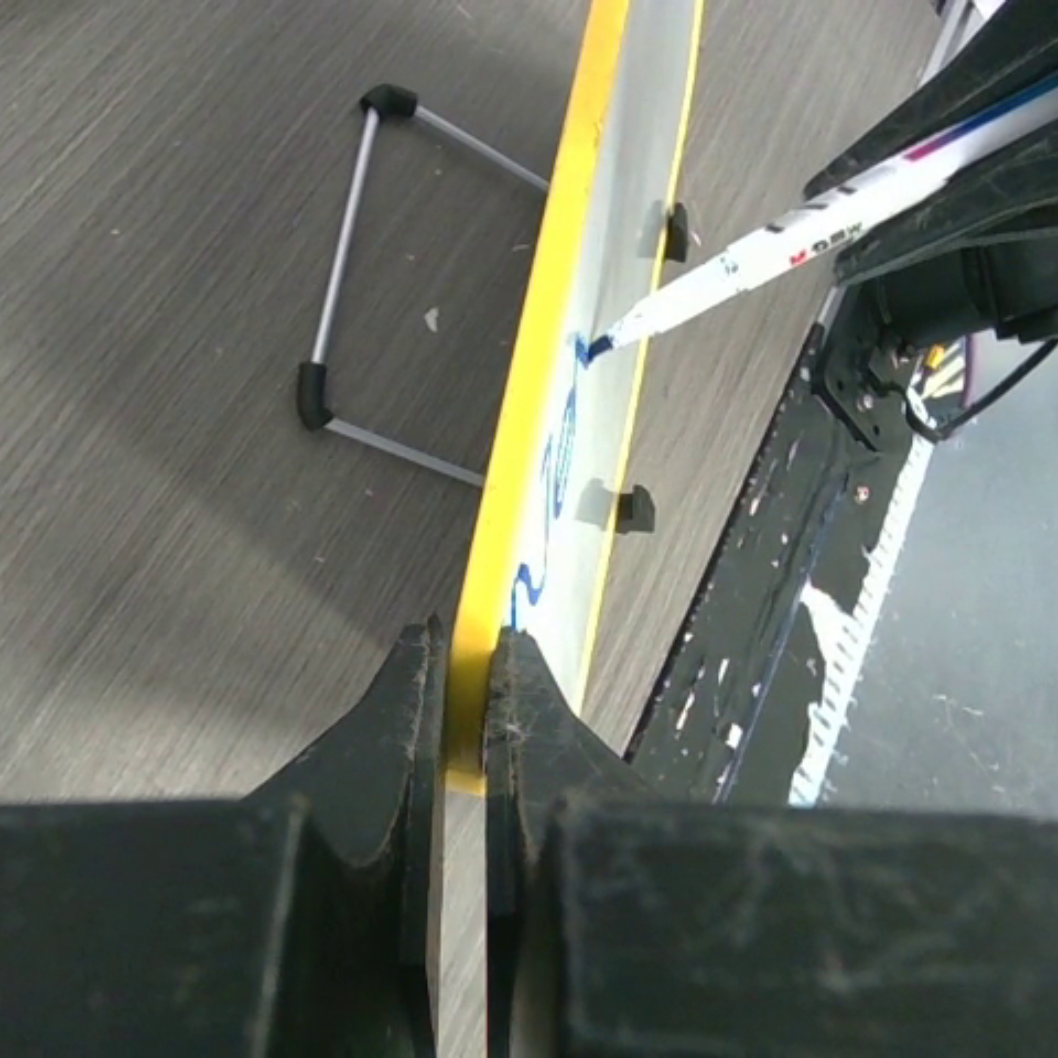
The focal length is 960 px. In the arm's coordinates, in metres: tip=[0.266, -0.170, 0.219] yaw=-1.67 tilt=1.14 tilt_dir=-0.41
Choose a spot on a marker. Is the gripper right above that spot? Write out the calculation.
Marker: at (907, 177)
Going straight down, the gripper lands at: (127, 680)
Error right in the image: about 0.078 m
Error up in the image: about 0.088 m
Image right, in the arm's axes = (cos(yaw), sin(yaw)) = (cos(-1.67), sin(-1.67)) = (-0.099, -0.995)
Image up, in the arm's axes = (-sin(yaw), cos(yaw)) = (0.995, -0.099)
Move = error right * image right + error up * image up = 0.078 * (-0.099, -0.995) + 0.088 * (0.995, -0.099) = (0.080, -0.086) m
Target = tip + move = (0.266, -0.170) + (0.080, -0.086) = (0.346, -0.256) m
Length of the move = sqrt(0.080^2 + (-0.086)^2) = 0.117 m
Lined up (within 0.02 m)? 0.117 >= 0.02, so no
